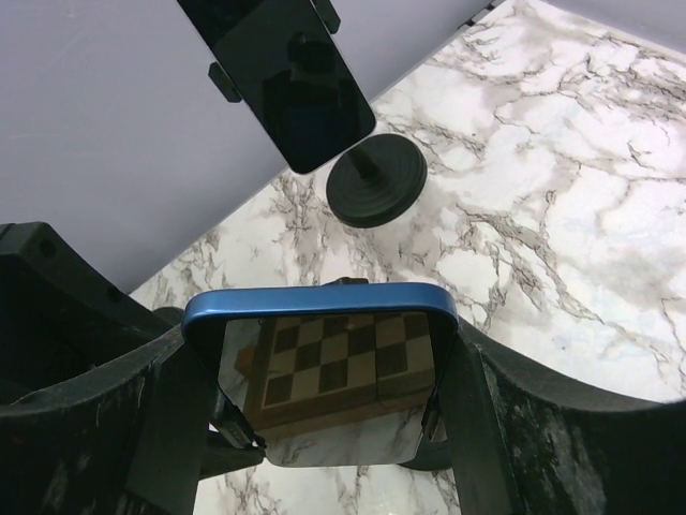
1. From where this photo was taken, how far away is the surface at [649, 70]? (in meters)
Roughly 0.367 meters.
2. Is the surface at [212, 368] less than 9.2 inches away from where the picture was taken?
Yes
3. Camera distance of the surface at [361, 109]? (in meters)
Approximately 0.289 meters.
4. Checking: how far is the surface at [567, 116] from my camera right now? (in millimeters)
384 millimeters.
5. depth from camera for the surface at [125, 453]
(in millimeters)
It's 81 millimeters away.
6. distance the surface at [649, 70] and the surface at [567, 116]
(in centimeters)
About 7.5 centimeters.
